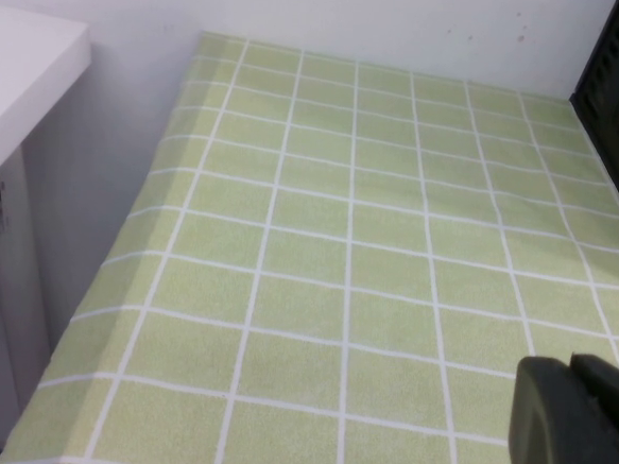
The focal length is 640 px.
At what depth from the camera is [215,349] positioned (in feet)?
0.997

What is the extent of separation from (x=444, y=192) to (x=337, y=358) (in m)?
0.181

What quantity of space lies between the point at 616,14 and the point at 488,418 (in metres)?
0.412

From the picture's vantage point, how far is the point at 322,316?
33.4 centimetres

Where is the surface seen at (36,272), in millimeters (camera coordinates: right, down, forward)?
(-272, 40, 653)

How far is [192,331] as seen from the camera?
0.310 m

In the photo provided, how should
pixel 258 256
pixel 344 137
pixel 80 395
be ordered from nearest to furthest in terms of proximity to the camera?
pixel 80 395, pixel 258 256, pixel 344 137

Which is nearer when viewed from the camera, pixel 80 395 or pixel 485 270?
pixel 80 395

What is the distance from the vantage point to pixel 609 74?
0.548 m

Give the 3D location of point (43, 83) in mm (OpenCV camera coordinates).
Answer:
(-187, -105, 462)

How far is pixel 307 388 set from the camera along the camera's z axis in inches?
11.67

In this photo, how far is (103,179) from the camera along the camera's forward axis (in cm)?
67.2

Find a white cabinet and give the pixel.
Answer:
(21, 73)

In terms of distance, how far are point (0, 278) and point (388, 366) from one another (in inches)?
18.14

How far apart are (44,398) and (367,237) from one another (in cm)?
20.2

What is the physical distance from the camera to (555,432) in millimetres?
87

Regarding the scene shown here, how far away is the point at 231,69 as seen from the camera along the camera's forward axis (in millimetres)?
535

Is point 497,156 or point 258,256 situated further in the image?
point 497,156
